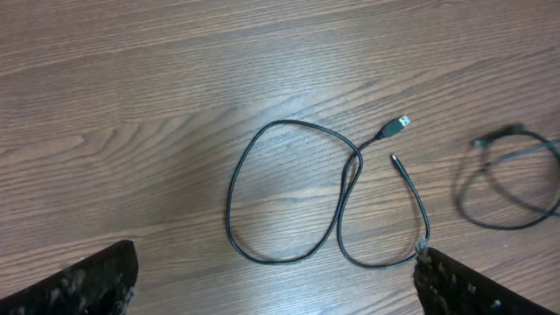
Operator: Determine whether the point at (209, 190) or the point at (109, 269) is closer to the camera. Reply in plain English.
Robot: I'd say the point at (109, 269).
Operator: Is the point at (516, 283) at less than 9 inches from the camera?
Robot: Nope.
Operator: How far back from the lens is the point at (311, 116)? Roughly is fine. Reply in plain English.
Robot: 14 inches.
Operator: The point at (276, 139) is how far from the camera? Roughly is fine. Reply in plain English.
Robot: Somewhere near 14 inches.
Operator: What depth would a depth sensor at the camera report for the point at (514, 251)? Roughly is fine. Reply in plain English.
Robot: It's roughly 16 inches from the lens.
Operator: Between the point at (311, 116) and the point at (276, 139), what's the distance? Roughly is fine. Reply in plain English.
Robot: It's about 2 inches.
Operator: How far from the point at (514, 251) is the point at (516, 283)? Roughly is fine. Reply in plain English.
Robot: I'd say 2 inches.
